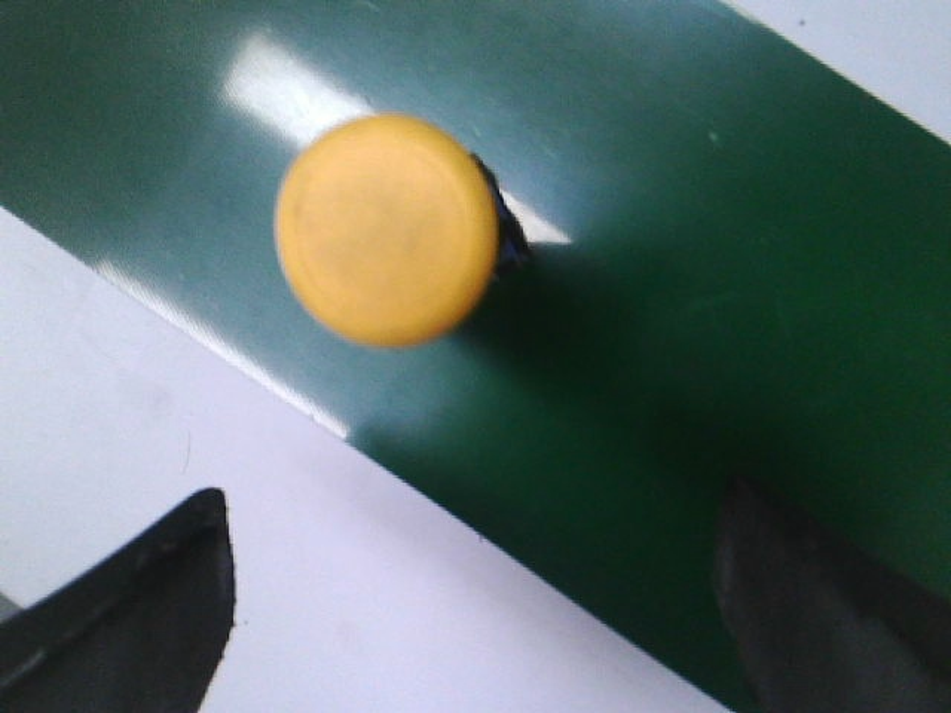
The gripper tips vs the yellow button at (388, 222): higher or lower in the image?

lower

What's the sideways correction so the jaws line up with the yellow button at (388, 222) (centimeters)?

1.3 left

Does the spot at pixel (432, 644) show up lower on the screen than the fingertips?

yes

